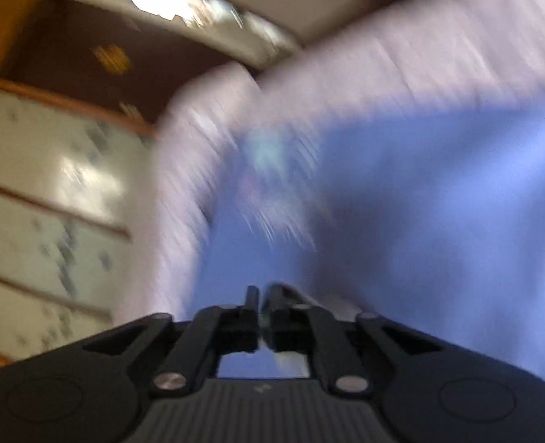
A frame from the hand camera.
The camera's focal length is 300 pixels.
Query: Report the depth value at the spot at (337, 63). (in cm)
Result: 41.3 centimeters, roughly.
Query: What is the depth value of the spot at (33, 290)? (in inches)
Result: Depth: 64.4 inches.
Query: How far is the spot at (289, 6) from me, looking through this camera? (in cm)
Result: Around 141.5 centimeters.
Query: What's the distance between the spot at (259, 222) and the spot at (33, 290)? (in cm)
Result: That's roughly 204.8 centimeters.
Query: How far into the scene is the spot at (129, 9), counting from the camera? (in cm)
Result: I'd say 188.7 centimeters.
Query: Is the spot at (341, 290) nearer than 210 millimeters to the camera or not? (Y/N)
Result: N
